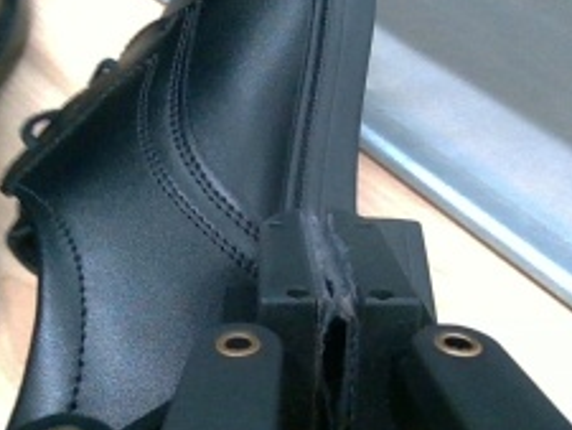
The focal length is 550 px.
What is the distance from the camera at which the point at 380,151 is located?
25.5cm

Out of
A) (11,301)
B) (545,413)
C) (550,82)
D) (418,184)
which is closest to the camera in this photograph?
(545,413)

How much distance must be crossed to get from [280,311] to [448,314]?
152 mm

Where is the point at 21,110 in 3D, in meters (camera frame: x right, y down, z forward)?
(-0.119, -0.047, 0.243)

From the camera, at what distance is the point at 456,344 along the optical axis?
7.5cm

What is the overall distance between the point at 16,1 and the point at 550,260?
0.28m

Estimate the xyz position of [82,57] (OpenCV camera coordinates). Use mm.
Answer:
(-100, -77, 270)

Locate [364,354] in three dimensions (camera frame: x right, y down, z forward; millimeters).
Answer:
(11, 21, 82)

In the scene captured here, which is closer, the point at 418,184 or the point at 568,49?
the point at 418,184

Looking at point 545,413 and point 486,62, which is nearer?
point 545,413

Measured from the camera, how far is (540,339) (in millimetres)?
214

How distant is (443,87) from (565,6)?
12.5 centimetres

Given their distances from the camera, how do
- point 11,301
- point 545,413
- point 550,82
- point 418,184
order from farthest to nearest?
point 550,82, point 418,184, point 11,301, point 545,413

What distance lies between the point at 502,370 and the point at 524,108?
0.25 m

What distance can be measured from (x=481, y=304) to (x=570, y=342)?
0.117 ft

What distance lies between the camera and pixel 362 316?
0.08 metres

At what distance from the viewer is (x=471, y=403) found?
6.2cm

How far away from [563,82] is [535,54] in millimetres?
24

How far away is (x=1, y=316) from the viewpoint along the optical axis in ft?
0.61

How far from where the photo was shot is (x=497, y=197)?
248mm

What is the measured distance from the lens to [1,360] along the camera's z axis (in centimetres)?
17.7

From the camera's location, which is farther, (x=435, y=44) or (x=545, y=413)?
(x=435, y=44)

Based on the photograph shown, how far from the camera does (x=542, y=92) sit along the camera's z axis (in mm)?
296
